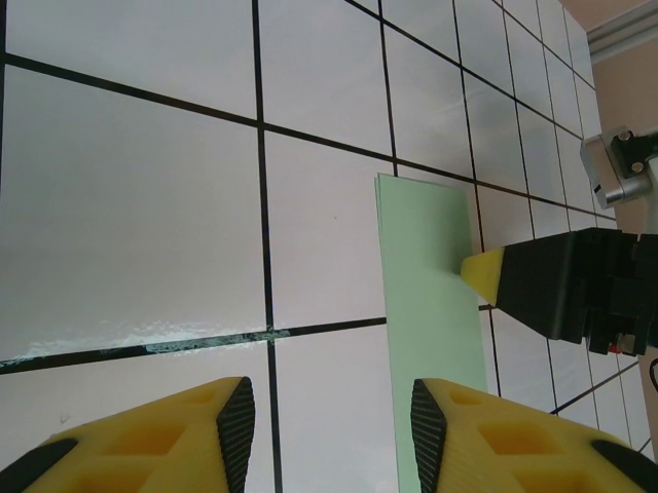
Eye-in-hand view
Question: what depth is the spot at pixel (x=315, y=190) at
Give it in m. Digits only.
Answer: 0.214

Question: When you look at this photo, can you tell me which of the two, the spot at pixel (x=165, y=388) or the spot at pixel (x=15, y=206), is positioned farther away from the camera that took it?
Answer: spot at pixel (x=165, y=388)

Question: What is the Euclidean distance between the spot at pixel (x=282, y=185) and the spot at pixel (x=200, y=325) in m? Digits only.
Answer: 0.078

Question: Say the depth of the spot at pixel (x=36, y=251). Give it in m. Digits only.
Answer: 0.131

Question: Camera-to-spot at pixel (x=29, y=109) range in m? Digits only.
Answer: 0.136

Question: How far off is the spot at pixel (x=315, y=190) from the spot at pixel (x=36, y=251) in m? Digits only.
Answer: 0.125

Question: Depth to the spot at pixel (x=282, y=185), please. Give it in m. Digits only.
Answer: 0.200

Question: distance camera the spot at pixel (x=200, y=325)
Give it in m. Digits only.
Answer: 0.164

